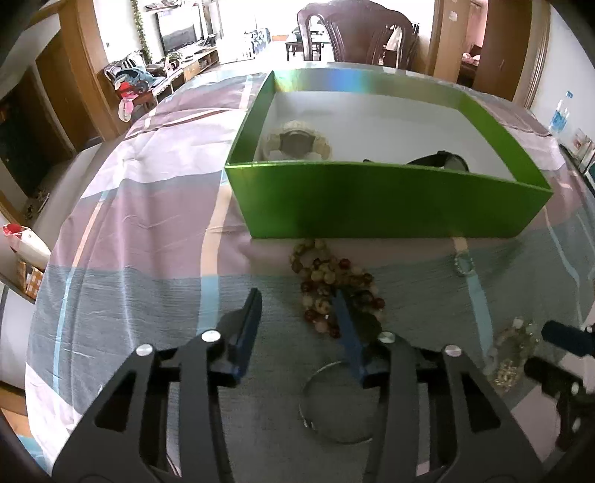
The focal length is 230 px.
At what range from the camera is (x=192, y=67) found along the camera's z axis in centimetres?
272.7

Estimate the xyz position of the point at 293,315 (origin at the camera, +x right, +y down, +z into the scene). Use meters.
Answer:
(-0.003, 0.052, 0.143)

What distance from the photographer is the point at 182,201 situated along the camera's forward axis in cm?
20.8

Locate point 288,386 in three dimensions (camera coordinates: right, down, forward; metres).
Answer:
(-0.006, 0.092, 0.117)

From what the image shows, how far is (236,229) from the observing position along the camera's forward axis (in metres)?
0.183

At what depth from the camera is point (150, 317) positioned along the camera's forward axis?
0.459 ft

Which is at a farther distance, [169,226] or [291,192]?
[169,226]

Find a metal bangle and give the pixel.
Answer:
[340,402]

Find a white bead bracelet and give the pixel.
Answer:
(295, 139)

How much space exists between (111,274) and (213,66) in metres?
4.900

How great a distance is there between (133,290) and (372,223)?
196mm

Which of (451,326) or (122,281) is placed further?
(122,281)

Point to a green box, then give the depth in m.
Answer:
[386, 200], 0.134 m

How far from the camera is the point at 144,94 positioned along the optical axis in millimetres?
1844

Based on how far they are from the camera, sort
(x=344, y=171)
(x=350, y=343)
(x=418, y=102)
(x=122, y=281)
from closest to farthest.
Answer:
(x=350, y=343)
(x=344, y=171)
(x=122, y=281)
(x=418, y=102)

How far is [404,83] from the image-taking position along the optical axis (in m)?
0.228

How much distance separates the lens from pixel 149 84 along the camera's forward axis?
1815 millimetres

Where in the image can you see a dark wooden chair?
(359, 31)

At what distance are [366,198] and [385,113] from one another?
0.212 meters

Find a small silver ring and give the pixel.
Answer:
(463,265)

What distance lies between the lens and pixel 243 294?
0.502 ft

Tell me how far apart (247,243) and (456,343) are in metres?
0.176

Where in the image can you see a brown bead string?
[334, 288]
